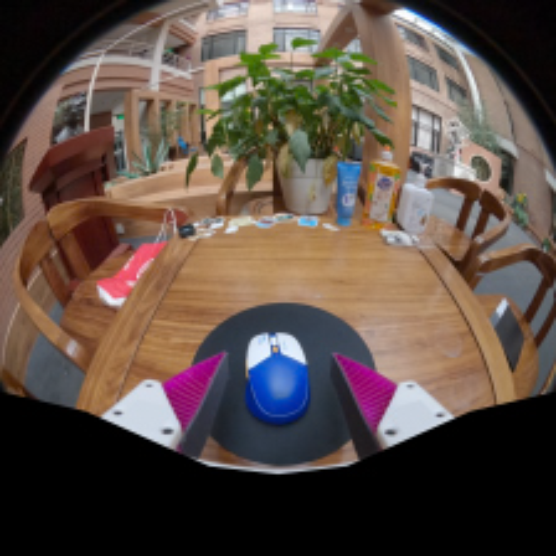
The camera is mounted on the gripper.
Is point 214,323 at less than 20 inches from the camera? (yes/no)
yes
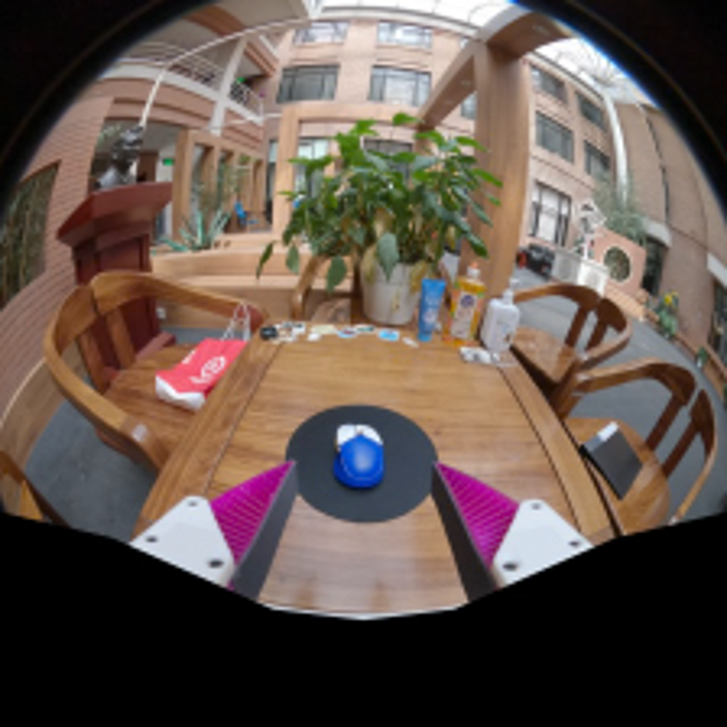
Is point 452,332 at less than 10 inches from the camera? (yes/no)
no
